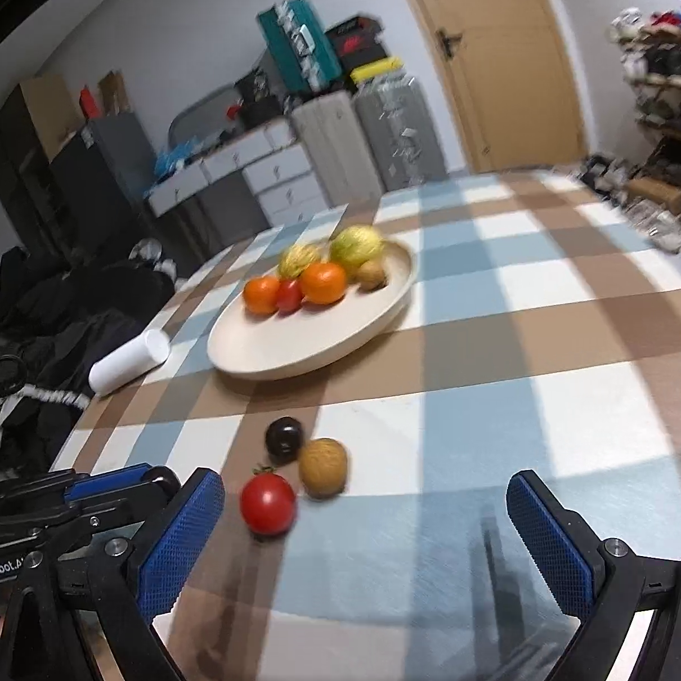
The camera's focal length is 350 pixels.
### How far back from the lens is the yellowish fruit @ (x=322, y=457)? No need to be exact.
~162 mm

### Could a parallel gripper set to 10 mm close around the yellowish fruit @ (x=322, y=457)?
No

